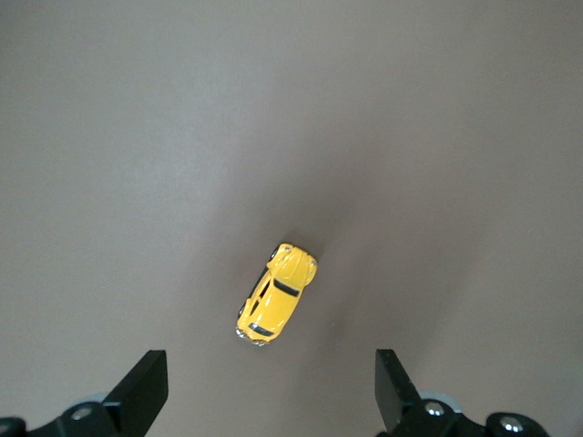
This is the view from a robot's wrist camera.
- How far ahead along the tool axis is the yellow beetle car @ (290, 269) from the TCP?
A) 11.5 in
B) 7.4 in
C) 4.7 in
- B
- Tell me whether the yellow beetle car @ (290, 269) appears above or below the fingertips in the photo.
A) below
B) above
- B
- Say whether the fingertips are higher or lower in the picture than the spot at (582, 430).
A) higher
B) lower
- A
